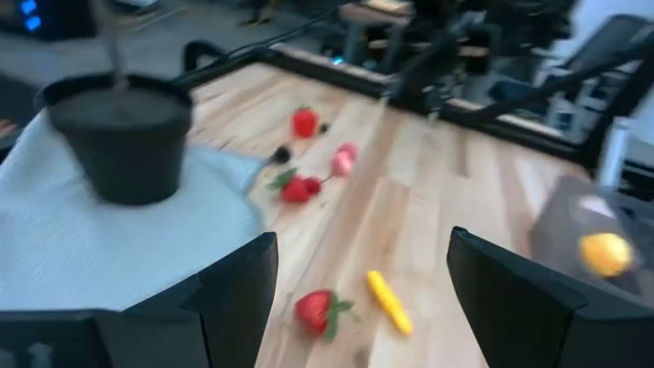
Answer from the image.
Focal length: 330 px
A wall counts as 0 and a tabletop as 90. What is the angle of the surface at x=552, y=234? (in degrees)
5

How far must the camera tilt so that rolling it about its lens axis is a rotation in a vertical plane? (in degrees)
35

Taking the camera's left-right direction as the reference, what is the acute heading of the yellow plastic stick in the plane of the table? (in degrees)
62

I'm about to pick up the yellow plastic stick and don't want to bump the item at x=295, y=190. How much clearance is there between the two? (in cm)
11

